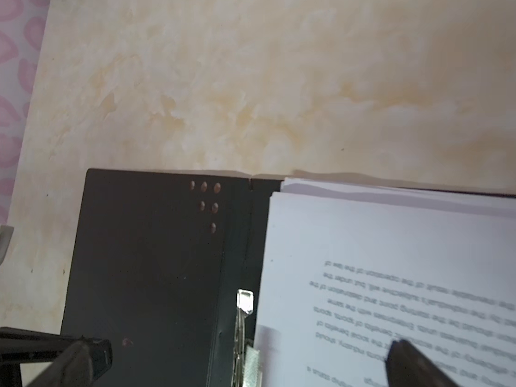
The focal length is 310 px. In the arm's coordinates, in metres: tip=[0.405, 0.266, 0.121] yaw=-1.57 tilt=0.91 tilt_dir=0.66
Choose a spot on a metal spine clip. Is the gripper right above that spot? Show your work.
Metal spine clip: pixel (246, 364)
Going straight down, the gripper lands at: (349, 309)
Gap right in the image ≈ -0.072 m
Gap up in the image ≈ -0.041 m
Image right, in the arm's axes = (cos(yaw), sin(yaw)) = (cos(-1.57), sin(-1.57)) = (0.001, -1.000)
Image up, in the arm's axes = (-sin(yaw), cos(yaw)) = (1.000, 0.001)
Move = gap right × image right + gap up × image up = -0.072 × (0.001, -1.000) + (-0.041) × (1.000, 0.001) = (-0.041, 0.072) m
New position = tip + move = (0.405, 0.266) + (-0.041, 0.072) = (0.364, 0.338) m
Length of the move = √((-0.041)² + 0.072²) = 0.083 m
Lined up (within 0.02 m)? 0.083 ≥ 0.02, so no
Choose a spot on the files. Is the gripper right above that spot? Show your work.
Files: pixel (468, 249)
Going straight down, the gripper lands at: (349, 309)
Gap right in the image ≈ 0.059 m
Gap up in the image ≈ 0.030 m
Image right, in the arm's axes = (cos(yaw), sin(yaw)) = (cos(-1.57), sin(-1.57)) = (0.001, -1.000)
Image up, in the arm's axes = (-sin(yaw), cos(yaw)) = (1.000, 0.001)
Move = gap right × image right + gap up × image up = 0.059 × (0.001, -1.000) + 0.030 × (1.000, 0.001) = (0.030, -0.059) m
New position = tip + move = (0.405, 0.266) + (0.030, -0.059) = (0.435, 0.207) m
Length of the move = √(0.030² + (-0.059)²) = 0.066 m
Lined up (within 0.02 m)? 0.066 ≥ 0.02, so no
